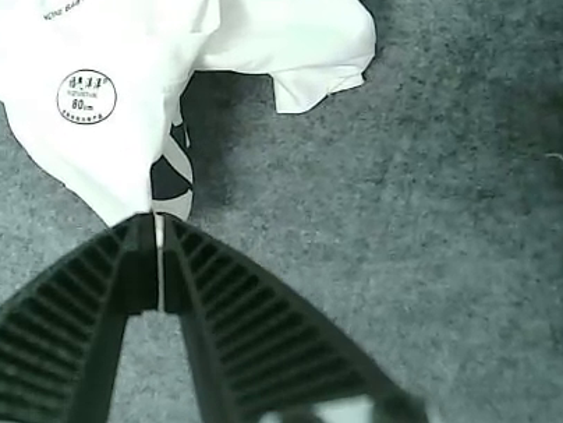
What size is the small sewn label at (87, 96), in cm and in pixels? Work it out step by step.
Physical size ≈ 2.1 cm
Opposite edges: (87, 70), (87, 123)
Size in pixels = 123 - 70 = 53 px
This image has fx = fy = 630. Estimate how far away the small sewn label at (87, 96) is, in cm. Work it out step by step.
Distance from the camera = focal length · physical size / size in pixels = 630 · 2.1 / 53 = 25.0 cm
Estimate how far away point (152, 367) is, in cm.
29.9
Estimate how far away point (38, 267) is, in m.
0.318
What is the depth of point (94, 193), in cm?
26.7
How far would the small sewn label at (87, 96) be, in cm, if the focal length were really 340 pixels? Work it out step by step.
Distance from the camera = focal length · physical size / size in pixels = 340 · 2.1 / 53 = 13.5 cm
